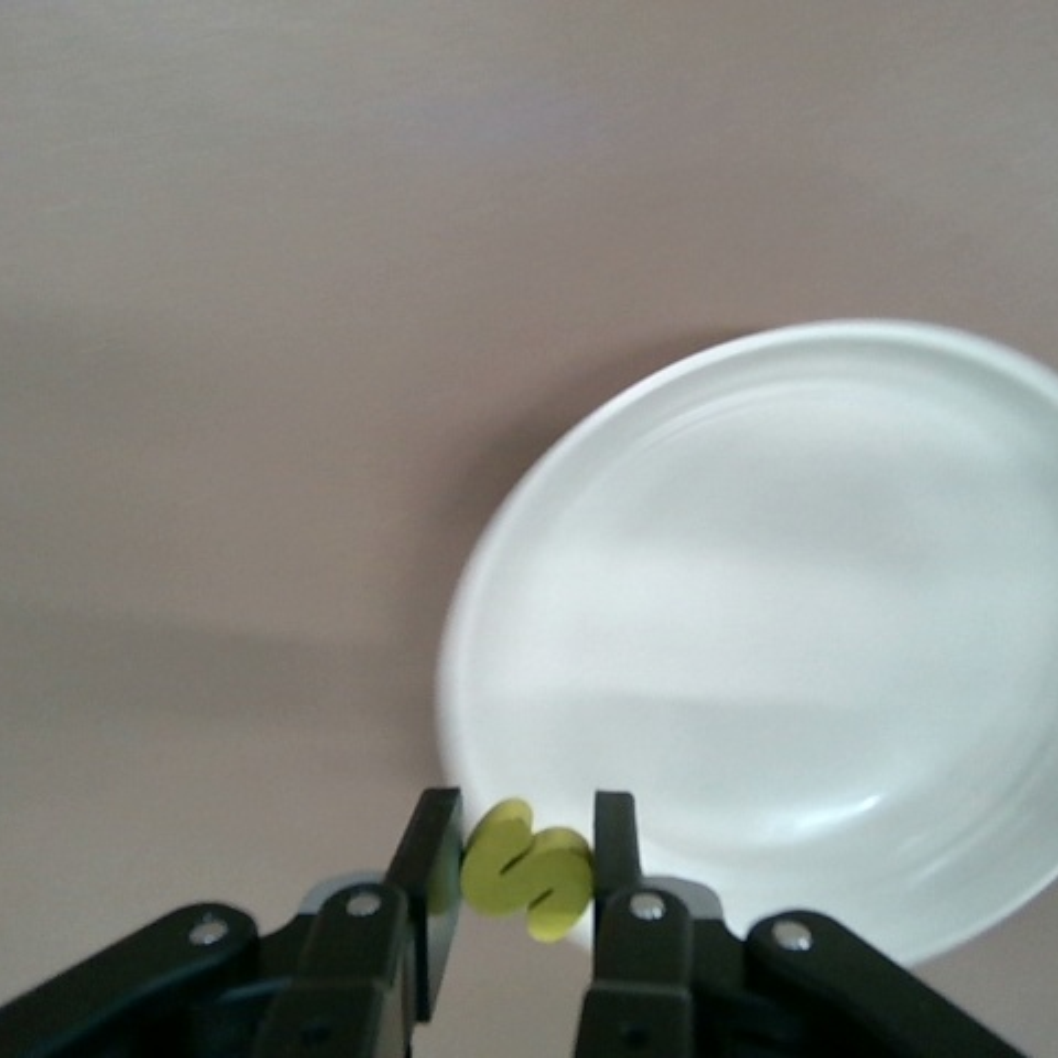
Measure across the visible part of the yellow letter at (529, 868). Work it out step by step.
Physical size ≈ 1.6 cm
Endpoints: (507, 913), (549, 830)
Apparent size = sqrt((549 - 507)^2 + (913 - 830)^2) = 93 px
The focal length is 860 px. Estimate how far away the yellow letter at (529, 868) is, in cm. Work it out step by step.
Depth = focal length * physical size / apparent size = 860 * 1.6 / 93 = 14.8 cm
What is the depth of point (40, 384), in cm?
22.1
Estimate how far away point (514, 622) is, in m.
0.234
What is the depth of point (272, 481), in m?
0.231
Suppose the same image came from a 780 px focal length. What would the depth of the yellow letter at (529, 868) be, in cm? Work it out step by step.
Depth = focal length * physical size / apparent size = 780 * 1.6 / 93 = 13.4 cm
